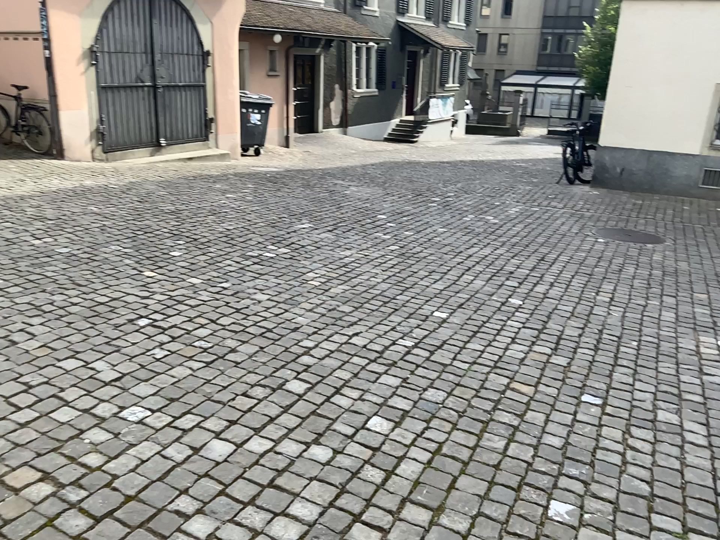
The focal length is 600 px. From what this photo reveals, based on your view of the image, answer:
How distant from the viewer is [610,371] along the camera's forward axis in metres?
3.28

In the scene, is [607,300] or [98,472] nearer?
[98,472]

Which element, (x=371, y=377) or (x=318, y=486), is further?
(x=371, y=377)

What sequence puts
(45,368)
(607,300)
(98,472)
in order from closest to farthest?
1. (98,472)
2. (45,368)
3. (607,300)

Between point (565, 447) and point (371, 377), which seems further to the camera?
point (371, 377)

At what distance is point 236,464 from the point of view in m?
2.23

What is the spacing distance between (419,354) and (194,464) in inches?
57.7

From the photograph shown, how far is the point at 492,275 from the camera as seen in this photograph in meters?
4.89

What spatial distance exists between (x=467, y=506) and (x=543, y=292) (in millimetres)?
2740

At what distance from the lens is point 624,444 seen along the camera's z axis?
2.57 m

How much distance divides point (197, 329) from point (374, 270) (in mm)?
1794

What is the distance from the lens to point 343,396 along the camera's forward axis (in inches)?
109

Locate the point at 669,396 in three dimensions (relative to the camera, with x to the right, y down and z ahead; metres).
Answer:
(1.60, 0.64, 3.04)

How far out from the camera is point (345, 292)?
165 inches

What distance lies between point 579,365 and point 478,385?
2.33 feet

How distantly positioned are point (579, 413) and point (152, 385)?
197 centimetres

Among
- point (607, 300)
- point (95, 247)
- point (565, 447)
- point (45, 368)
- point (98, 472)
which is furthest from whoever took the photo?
point (95, 247)

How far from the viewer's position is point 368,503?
208 cm

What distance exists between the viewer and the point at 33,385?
2646 mm

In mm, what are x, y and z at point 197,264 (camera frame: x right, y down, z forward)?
(-1195, -45, 4559)

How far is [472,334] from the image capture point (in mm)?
3646

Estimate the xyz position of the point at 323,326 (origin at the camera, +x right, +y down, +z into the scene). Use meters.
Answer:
(-0.18, 0.33, 3.56)

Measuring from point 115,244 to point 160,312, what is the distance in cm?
166
